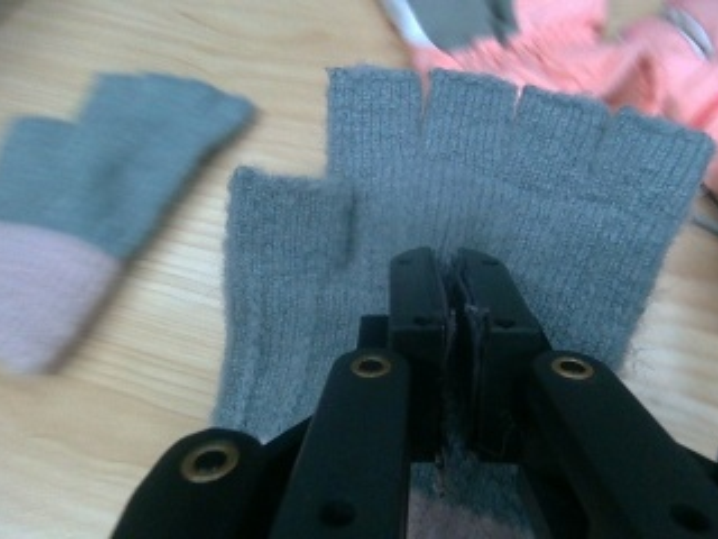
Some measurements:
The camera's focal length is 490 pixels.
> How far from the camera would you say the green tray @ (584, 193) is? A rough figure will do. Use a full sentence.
I don't see any green tray in this image.
